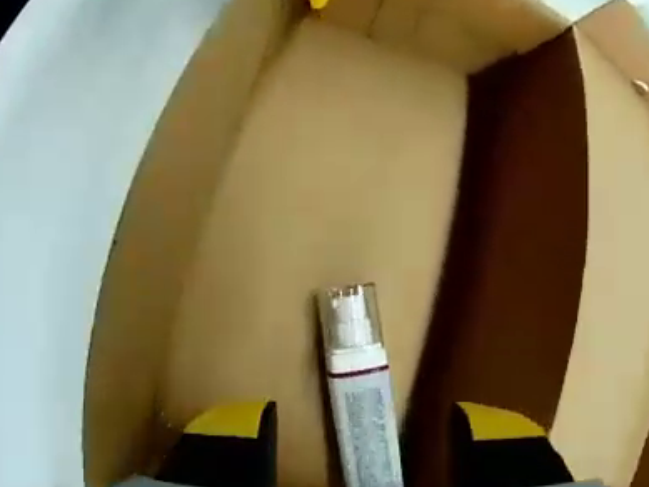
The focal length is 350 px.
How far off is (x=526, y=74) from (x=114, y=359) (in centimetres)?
25.1

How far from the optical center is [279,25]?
0.555 feet

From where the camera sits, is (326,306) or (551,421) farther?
(326,306)

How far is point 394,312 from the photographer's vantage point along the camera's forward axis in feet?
0.62

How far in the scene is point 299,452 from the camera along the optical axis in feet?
0.56

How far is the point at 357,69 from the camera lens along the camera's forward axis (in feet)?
0.68

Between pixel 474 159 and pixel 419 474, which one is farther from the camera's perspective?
pixel 474 159

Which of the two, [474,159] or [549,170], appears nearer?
[549,170]

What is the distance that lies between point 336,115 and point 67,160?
0.17 metres

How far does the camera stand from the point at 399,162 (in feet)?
0.66

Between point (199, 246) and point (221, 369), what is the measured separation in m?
0.07

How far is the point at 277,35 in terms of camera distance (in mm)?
176

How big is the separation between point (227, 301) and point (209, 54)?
119mm

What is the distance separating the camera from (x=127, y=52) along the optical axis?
0.612 ft

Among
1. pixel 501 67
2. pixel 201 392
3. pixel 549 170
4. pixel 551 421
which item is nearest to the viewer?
pixel 551 421

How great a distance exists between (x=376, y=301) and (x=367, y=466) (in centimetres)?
8.6

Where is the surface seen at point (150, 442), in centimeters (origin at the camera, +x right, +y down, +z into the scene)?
(-9.5, 10.5, 14.9)

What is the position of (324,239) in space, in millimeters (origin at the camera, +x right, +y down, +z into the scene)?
(0, -2, 189)

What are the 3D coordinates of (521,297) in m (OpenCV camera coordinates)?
(0.091, 0.025, 0.144)

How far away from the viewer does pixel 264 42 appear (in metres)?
0.16

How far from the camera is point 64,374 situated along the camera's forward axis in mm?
154

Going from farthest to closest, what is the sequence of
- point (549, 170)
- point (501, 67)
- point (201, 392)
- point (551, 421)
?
point (501, 67) > point (201, 392) > point (549, 170) > point (551, 421)
